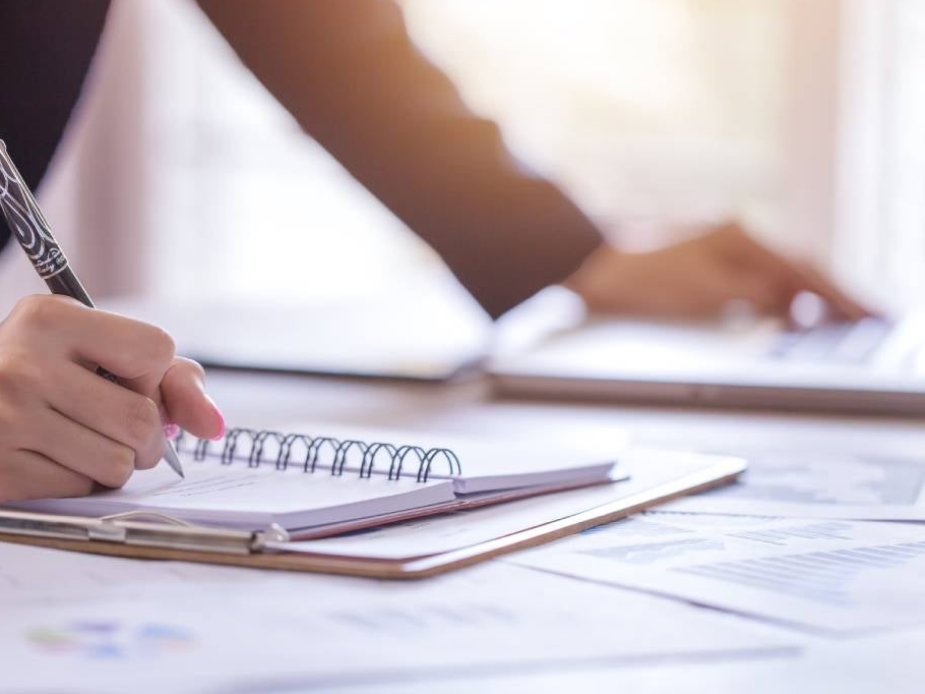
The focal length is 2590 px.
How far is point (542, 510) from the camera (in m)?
0.856
